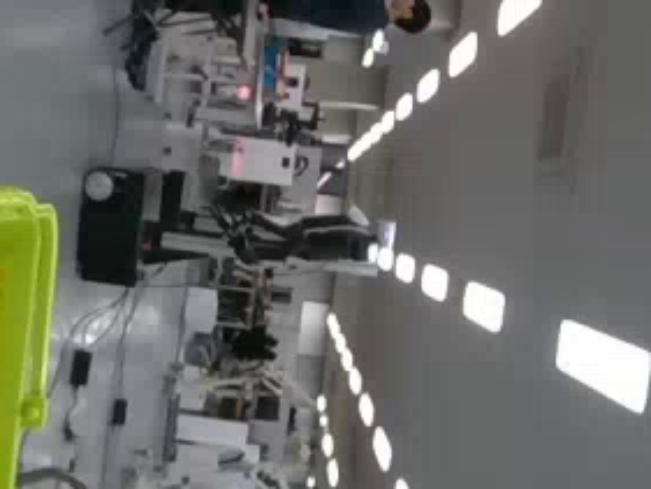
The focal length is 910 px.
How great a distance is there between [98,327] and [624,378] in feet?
9.367

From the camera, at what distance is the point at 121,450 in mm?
6697

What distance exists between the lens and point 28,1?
3.415m

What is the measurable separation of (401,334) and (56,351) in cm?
493.3

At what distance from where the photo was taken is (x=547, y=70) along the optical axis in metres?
6.039

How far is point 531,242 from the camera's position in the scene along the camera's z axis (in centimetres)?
600.6

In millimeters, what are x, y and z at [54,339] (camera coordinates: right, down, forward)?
(-1303, 460, 4278)

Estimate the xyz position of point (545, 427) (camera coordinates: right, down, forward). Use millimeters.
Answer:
(1230, 1038, 5442)

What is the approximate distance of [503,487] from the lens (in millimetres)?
6055

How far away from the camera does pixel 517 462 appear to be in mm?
5818

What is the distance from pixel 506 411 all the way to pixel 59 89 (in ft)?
12.071

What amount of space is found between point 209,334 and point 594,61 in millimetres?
4275

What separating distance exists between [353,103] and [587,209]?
3.679m

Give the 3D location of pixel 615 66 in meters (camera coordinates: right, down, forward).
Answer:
(1.506, -0.945, 4.997)

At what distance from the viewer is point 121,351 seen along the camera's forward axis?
6146mm

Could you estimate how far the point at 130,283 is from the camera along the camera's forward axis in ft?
15.051

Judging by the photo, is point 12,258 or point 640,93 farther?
point 640,93

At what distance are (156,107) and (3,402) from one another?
600.4 cm

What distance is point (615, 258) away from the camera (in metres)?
4.741
